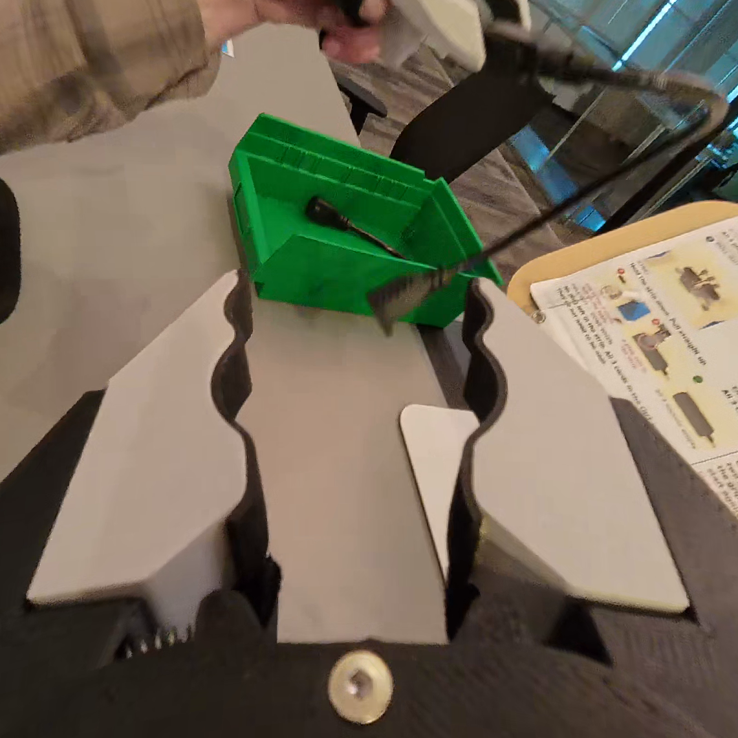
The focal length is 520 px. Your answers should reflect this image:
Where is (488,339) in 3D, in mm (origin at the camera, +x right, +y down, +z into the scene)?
(24, -7, 106)

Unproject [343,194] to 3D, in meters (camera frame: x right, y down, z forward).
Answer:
(-0.035, -0.243, 0.690)

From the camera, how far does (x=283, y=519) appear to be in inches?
16.42

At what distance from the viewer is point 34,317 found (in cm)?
40.4

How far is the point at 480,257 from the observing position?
474 millimetres

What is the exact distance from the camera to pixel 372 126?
3067 mm

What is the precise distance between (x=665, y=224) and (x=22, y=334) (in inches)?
21.85

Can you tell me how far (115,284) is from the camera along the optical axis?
0.460m

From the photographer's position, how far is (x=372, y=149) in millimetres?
2858

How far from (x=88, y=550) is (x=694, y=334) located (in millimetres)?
465

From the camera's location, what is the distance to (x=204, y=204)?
1.939ft

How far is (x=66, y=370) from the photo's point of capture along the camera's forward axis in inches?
15.47

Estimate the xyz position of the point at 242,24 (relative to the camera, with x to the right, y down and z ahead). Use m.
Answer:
(-0.083, -0.230, 0.325)

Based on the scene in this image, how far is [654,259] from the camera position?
1.511 feet
